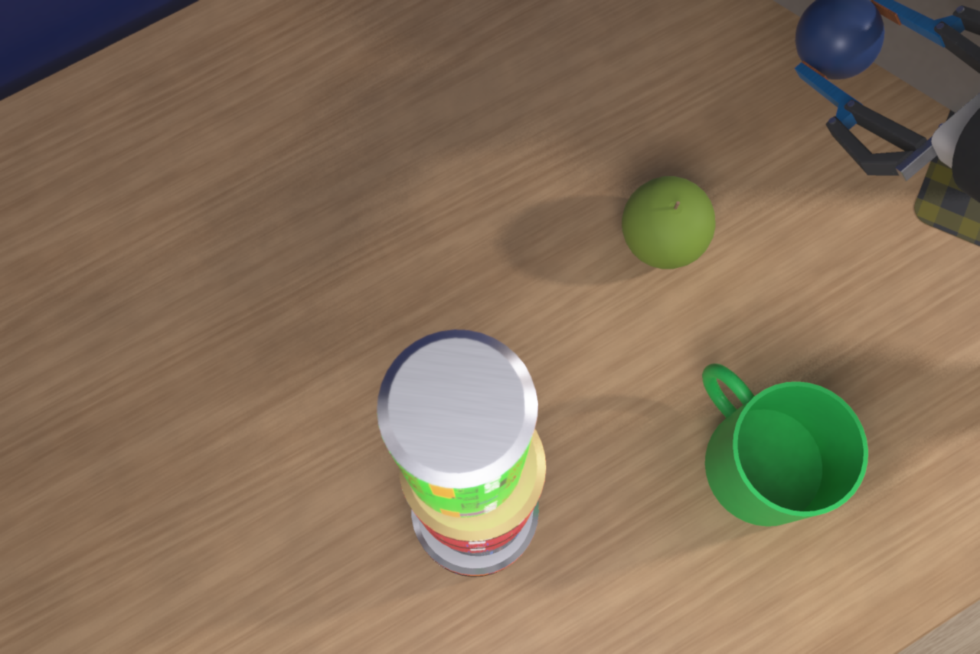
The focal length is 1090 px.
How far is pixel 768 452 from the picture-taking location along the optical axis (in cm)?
79.9

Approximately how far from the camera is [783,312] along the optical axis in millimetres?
830

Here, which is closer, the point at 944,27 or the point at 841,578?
the point at 944,27

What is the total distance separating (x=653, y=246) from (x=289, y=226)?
0.280 m

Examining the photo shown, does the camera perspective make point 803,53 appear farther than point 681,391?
No

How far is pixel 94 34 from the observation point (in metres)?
0.897

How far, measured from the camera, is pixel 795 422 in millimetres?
805

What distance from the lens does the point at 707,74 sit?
878 mm

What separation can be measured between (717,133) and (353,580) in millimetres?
443

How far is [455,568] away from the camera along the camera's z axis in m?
0.715

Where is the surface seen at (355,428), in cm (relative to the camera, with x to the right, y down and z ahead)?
(-9.9, 7.5, 80.6)

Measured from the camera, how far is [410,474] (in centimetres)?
35.8

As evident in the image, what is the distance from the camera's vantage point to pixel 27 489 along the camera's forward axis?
31.23 inches

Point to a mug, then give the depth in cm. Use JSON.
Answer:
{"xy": [782, 450], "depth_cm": 80.0}

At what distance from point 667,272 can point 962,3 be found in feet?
0.914

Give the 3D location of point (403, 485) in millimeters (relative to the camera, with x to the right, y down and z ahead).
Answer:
(-39, 70, 486)

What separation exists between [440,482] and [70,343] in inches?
21.91

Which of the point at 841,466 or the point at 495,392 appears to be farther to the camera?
the point at 841,466
